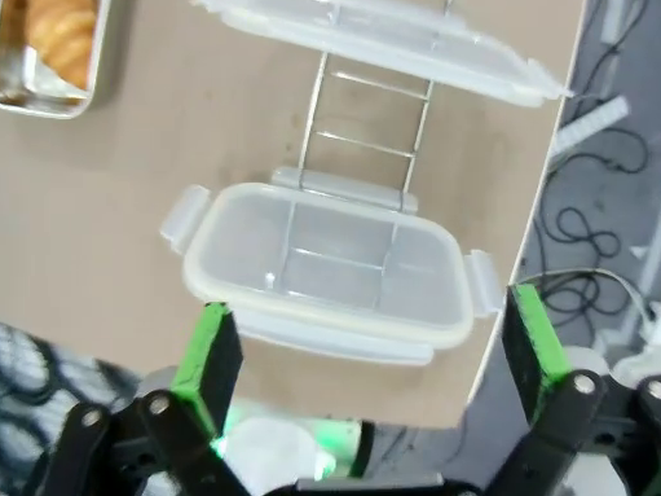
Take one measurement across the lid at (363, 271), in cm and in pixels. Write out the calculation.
Actual span ≈ 18.5 cm
Edges: (196, 235), (470, 295)
Span in pixels = √((470 - 196)² + (295 - 235)²) = 280 px
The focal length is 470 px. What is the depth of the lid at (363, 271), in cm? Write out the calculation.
Depth = focal length × actual span / span in pixels = 470 × 18.5 / 280 = 31.1 cm
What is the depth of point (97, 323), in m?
0.42
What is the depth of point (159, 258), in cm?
40.4
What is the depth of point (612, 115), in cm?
130.6
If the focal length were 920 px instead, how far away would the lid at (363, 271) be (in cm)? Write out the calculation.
Depth = focal length × actual span / span in pixels = 920 × 18.5 / 280 = 60.8 cm
